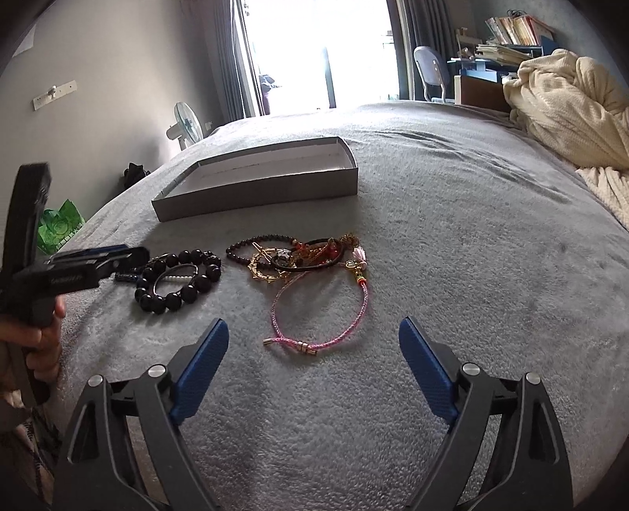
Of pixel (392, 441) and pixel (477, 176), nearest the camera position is pixel (392, 441).
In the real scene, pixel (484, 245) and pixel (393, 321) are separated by 134 mm, point to point.
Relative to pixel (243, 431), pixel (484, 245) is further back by 91 mm.
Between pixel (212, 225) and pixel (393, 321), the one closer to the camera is pixel (393, 321).
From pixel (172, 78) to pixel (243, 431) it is 2512 mm.
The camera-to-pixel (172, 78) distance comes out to 1457 mm.
